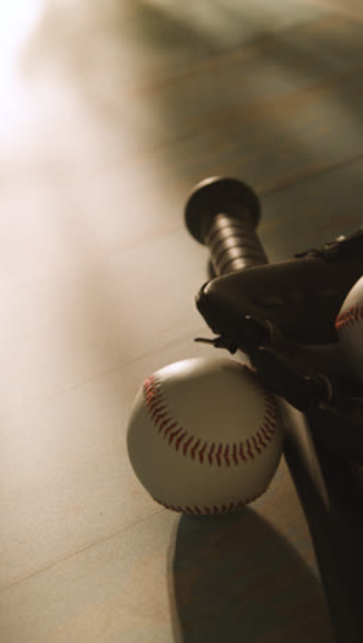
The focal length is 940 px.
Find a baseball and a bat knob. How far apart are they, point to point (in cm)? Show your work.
Baseball: pixel (205, 436), depth ~ 44.1 cm
Bat knob: pixel (220, 204), depth ~ 61.2 cm
Offset in the image plane ~ 13.2 cm
Depth offset = 61.2 - 44.1 = 17.1 cm
Total distance = sqrt(offset in the image plane**2 + depth offset**2) = sqrt(13.2**2 + 17.1**2) = 21.6 cm
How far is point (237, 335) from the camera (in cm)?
47.9
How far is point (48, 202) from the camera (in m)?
0.726
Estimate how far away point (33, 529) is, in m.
0.494
